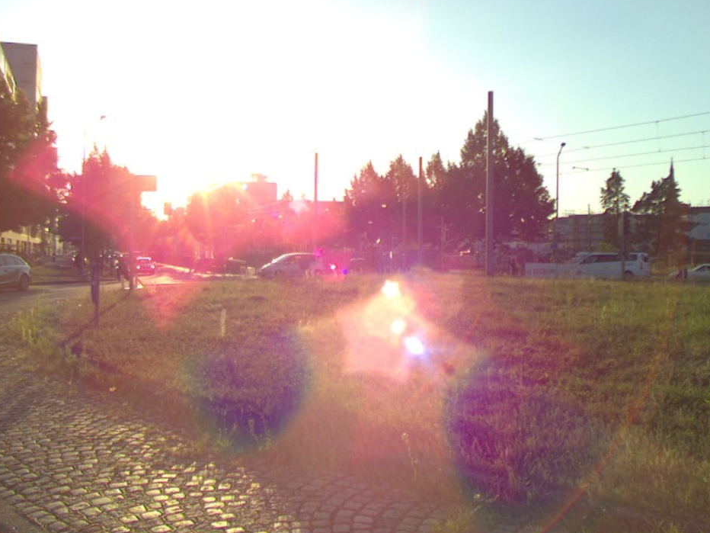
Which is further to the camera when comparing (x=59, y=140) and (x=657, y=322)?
(x=59, y=140)

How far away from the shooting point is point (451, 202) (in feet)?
237

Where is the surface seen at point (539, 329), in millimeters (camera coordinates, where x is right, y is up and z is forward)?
(2602, -845, 11129)

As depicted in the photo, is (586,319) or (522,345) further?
(586,319)

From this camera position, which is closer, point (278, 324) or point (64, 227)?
point (278, 324)

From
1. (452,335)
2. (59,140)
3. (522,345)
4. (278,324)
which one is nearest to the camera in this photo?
(522,345)

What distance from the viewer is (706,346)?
8.78 m

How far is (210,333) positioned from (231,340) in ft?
2.44

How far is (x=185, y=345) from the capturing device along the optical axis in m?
9.40

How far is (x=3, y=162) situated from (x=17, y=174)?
105 centimetres

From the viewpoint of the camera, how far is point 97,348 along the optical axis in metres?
9.27

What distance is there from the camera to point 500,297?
1748cm

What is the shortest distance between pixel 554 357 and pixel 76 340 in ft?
20.4

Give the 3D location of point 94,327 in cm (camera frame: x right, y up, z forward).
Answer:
(-408, -94, 1167)

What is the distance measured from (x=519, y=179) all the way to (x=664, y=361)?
2481 inches

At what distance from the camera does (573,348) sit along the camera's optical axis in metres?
9.05

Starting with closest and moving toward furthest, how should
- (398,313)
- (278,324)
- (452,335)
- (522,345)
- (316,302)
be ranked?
(522,345) < (452,335) < (278,324) < (398,313) < (316,302)

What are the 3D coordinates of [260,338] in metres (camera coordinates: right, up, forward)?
(-1.26, -0.92, 10.01)

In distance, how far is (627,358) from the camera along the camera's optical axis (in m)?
8.43

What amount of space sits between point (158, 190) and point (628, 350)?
13.9 meters

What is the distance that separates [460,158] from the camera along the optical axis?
7466 centimetres

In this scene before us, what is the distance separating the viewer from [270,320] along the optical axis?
38.6 feet

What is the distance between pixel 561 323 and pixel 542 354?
316 centimetres
